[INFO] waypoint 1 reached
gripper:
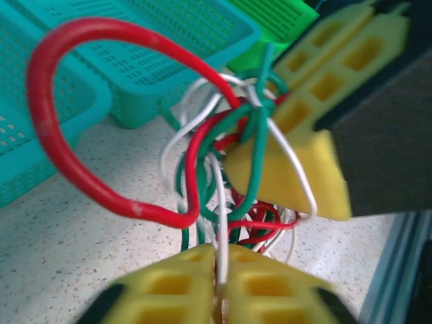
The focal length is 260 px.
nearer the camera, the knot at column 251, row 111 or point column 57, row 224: The knot at column 251, row 111
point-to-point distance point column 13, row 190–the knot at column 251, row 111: 9.3 inches
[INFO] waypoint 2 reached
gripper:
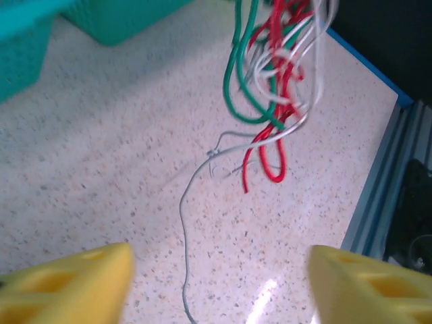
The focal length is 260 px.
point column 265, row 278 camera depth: 9.7 inches
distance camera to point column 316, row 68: 18.2 inches
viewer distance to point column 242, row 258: 9.8 inches
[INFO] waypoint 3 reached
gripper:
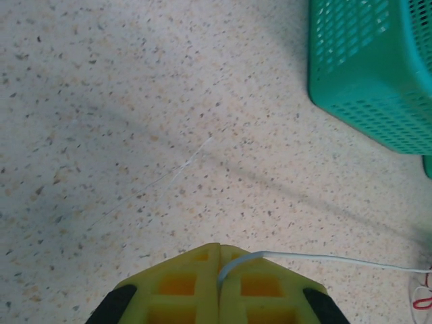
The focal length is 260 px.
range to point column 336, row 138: 11.3 inches
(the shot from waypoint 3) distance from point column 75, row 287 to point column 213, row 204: 3.7 inches
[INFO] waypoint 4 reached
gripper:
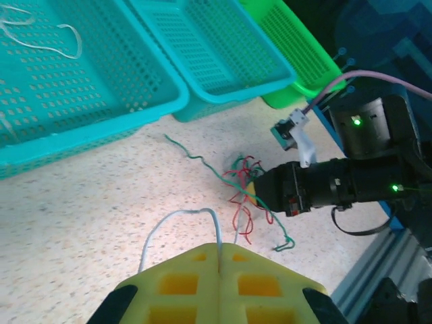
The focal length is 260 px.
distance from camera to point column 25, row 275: 9.5 inches
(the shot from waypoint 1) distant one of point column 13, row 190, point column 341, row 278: Point column 341, row 278
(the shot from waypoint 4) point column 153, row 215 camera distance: 13.1 inches
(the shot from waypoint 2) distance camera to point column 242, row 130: 12.8 inches
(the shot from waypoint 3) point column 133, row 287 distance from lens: 2.5 inches
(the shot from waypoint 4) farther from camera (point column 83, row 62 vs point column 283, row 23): Point column 283, row 23
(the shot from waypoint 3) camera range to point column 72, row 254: 5.3 inches
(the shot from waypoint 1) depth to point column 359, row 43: 2.7 inches
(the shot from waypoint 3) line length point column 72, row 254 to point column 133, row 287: 3.6 inches
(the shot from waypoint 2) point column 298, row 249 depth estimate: 10.8 inches
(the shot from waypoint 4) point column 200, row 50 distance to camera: 22.1 inches
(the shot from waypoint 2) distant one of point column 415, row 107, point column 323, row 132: Point column 415, row 107
